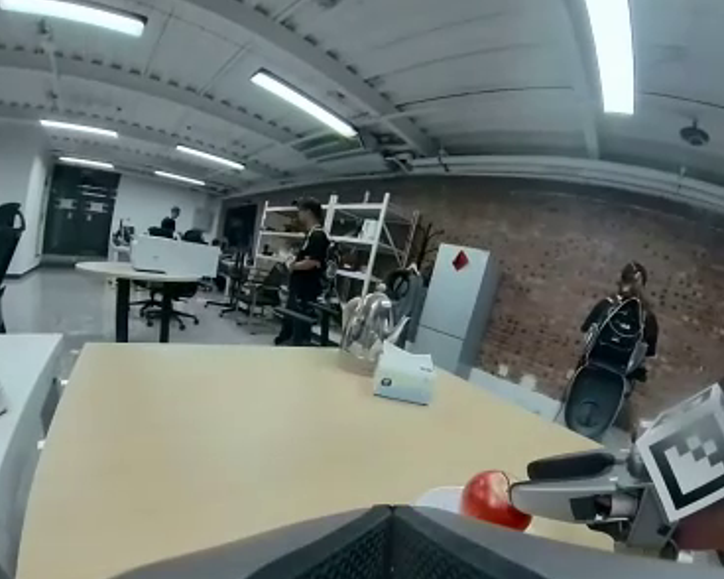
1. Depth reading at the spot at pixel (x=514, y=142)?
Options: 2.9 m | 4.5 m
2.9 m
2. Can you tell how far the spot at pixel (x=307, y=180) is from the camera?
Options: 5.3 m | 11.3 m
5.3 m
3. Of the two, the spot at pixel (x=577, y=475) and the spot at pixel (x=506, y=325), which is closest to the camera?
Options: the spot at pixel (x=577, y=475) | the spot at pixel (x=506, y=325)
the spot at pixel (x=577, y=475)
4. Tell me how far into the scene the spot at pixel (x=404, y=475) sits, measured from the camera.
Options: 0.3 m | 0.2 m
0.3 m
